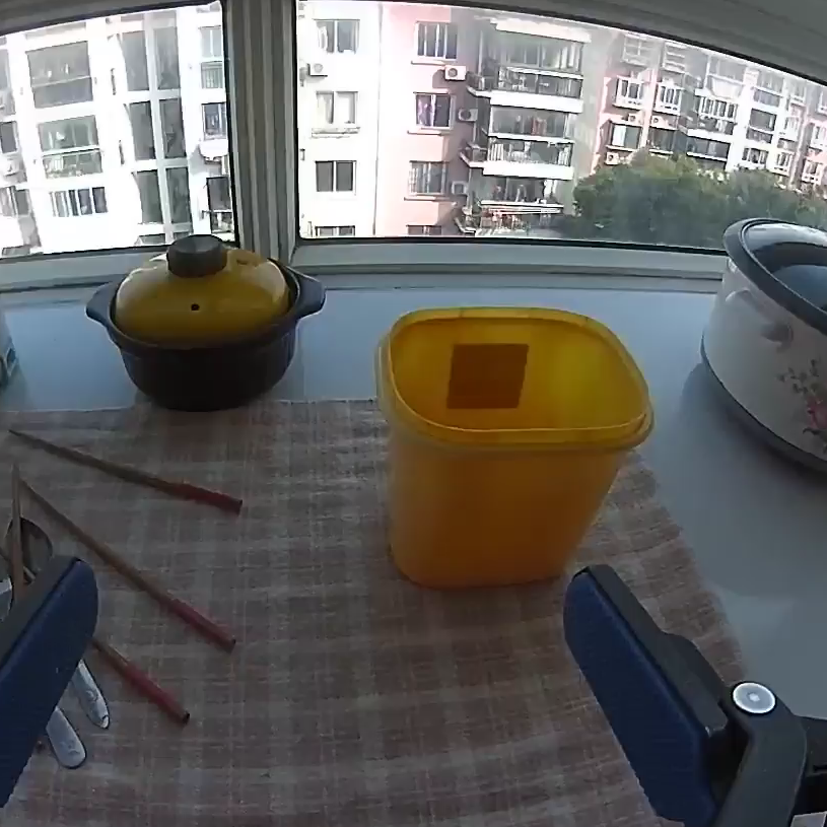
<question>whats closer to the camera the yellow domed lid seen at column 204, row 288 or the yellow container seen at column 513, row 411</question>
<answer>The yellow container is nearer the lens.</answer>
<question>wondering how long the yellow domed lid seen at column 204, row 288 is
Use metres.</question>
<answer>0.141 metres.</answer>
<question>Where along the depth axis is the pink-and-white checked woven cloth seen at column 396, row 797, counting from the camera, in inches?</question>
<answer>Depth: 10.4 inches.</answer>
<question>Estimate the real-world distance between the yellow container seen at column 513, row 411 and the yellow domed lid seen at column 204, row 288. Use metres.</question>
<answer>Looks like 0.247 metres.</answer>
